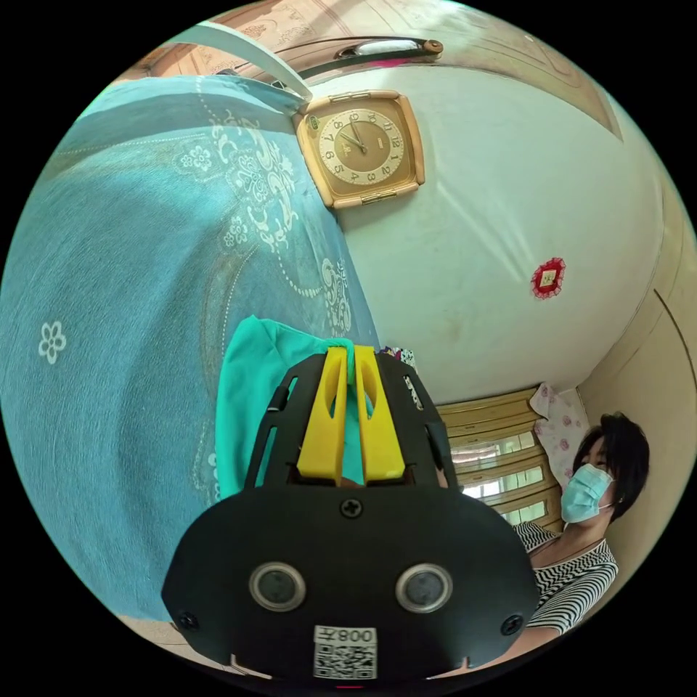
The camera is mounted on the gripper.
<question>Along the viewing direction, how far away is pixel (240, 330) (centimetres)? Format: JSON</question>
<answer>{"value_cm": 22.1}</answer>
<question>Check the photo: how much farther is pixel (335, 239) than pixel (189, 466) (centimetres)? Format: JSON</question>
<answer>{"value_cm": 56.8}</answer>
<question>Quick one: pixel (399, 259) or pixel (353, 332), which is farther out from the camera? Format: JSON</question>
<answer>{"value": "pixel (399, 259)"}</answer>
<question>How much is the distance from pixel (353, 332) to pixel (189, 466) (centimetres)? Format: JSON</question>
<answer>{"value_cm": 69.8}</answer>
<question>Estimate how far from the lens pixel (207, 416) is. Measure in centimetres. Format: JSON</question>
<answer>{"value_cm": 17.0}</answer>
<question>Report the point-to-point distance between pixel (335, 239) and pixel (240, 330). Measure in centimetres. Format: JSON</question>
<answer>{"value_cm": 63.5}</answer>
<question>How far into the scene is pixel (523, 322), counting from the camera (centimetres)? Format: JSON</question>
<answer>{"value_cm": 118.8}</answer>
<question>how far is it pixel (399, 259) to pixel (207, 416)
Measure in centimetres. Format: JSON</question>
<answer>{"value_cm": 101.1}</answer>
